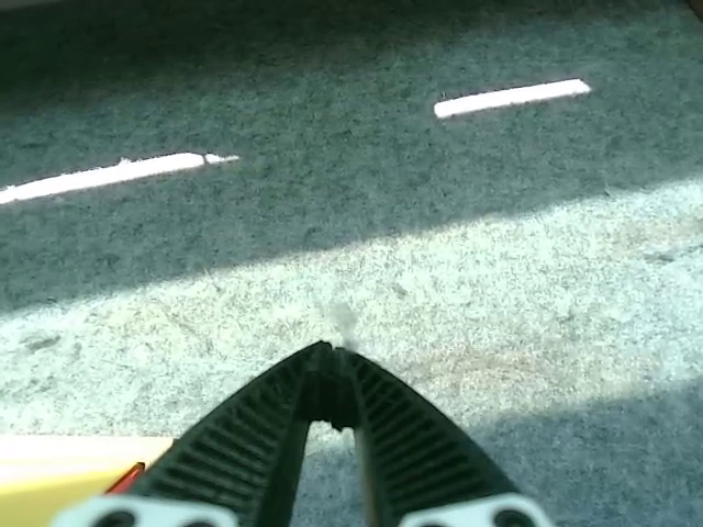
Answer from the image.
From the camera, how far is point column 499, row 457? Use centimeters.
It's 19 centimeters away.
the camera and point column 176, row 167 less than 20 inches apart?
yes
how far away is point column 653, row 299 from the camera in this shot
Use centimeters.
I'd estimate 22 centimeters.
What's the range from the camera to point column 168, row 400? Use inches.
Point column 168, row 400 sits about 8 inches away.
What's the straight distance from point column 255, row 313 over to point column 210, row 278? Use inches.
That's roughly 1 inch.
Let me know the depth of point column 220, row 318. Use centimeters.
Looks like 23 centimeters.
